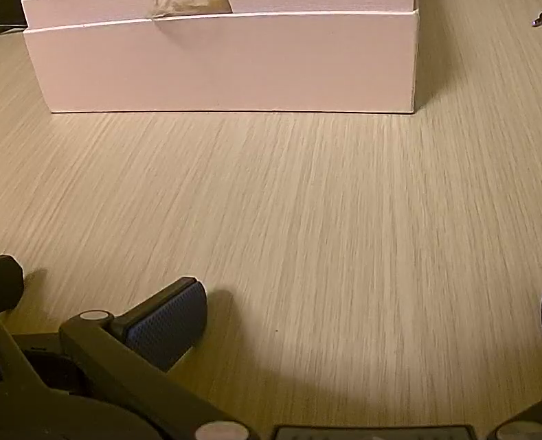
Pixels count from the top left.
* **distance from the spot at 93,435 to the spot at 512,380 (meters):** 0.114
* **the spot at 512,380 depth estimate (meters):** 0.127
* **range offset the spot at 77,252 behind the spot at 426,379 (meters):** 0.055
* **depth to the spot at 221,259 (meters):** 0.177
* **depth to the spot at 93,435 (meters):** 0.059
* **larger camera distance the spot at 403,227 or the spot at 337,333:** spot at 403,227
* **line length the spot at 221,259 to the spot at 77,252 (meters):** 0.059
